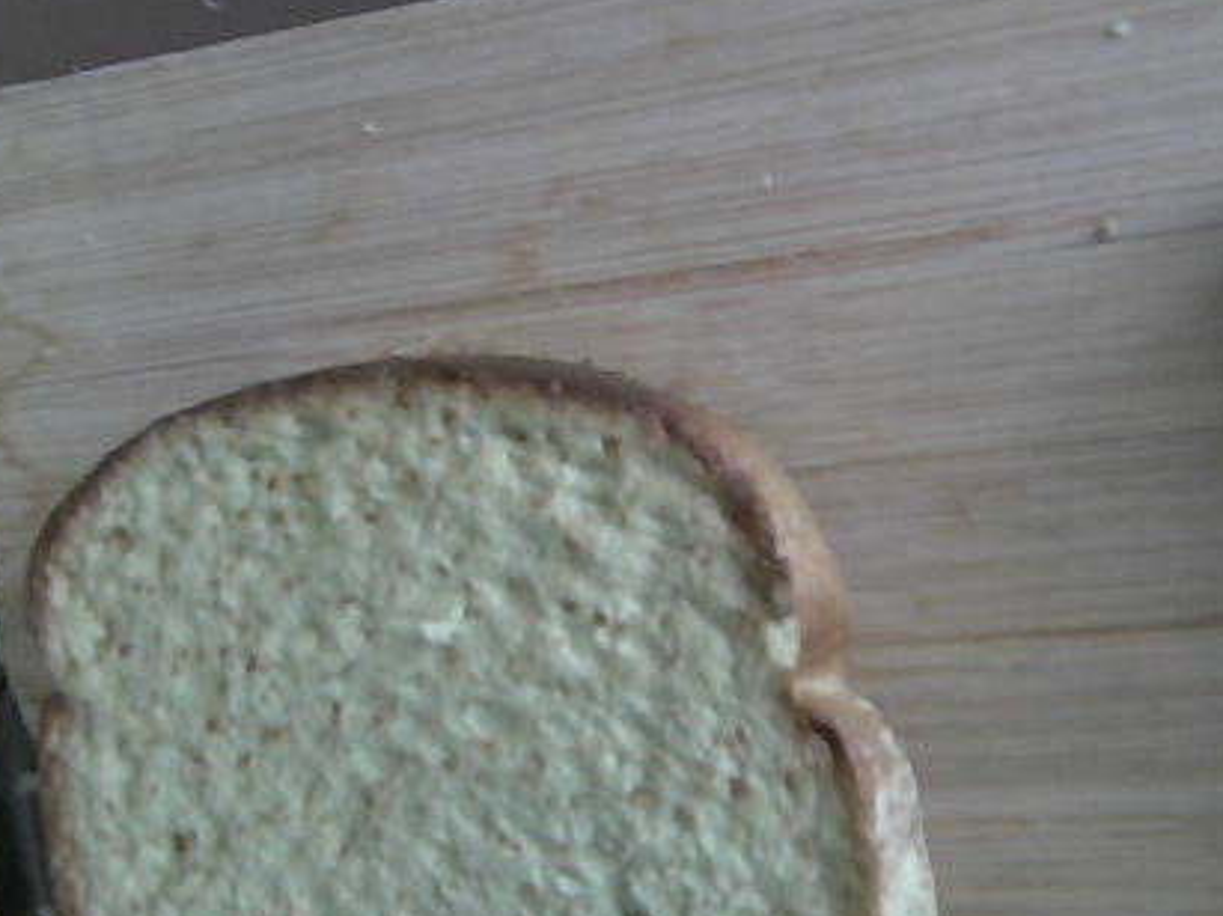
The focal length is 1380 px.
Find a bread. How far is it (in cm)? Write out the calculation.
Location: (468, 774)
Edge pixels: (40, 730), (885, 730)
Size in the image = 885 - 40 = 845 px
Real size ~ 10.7 cm
Distance = focal length * real size / size in the image = 1380 * 10.7 / 845 = 17.5 cm
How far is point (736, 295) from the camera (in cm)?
16.6
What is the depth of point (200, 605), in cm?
16.6
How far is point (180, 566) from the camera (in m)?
0.166
